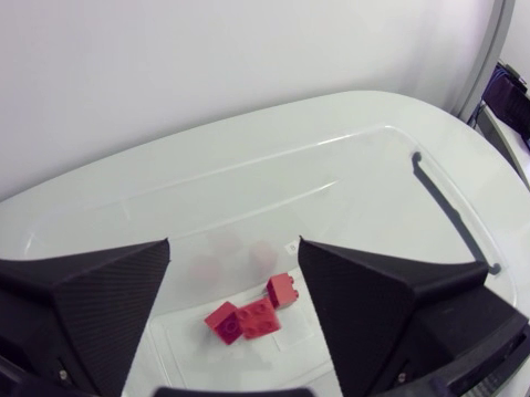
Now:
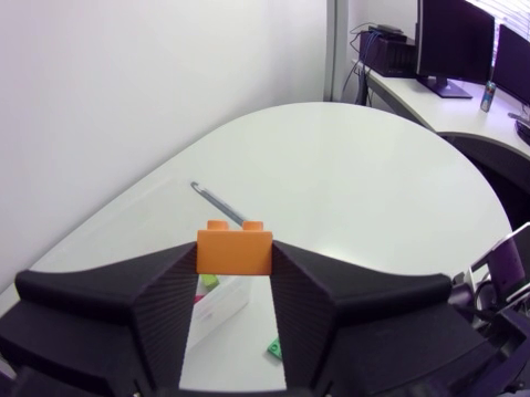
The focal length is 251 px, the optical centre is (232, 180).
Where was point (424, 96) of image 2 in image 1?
[523, 154]
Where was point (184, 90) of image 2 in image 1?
[336, 26]
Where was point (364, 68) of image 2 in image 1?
[481, 98]
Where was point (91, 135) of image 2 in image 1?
[208, 23]
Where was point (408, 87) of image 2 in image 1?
[513, 138]
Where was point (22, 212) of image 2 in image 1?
[59, 99]
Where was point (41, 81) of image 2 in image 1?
out of view
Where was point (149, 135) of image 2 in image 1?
[279, 60]
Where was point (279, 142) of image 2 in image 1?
[418, 137]
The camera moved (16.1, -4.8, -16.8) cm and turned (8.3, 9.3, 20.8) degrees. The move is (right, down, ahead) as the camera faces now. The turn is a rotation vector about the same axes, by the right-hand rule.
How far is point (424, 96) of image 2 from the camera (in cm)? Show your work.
Match in image 1: (523, 154)
Lens distortion: too large to triangulate
Depth by eye ≈ 87.2 cm
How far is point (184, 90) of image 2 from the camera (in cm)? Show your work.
Match in image 1: (336, 26)
Lens distortion: too large to triangulate
Depth by eye ≈ 65.0 cm
